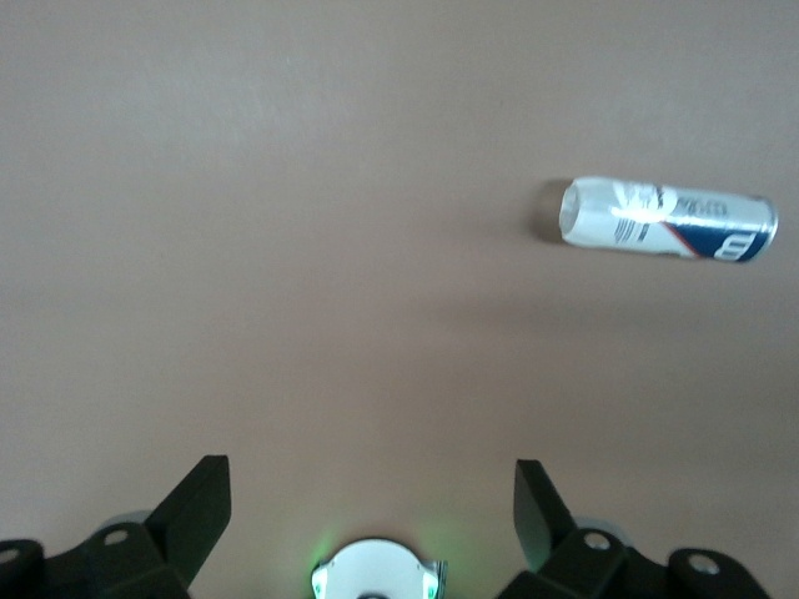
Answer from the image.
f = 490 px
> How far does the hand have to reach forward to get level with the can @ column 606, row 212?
about 0.359 m
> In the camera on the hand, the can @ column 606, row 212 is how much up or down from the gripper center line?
up: 0.129 m
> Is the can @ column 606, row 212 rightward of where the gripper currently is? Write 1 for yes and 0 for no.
1
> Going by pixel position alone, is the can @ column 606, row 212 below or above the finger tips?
above
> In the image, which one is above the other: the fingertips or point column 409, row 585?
the fingertips
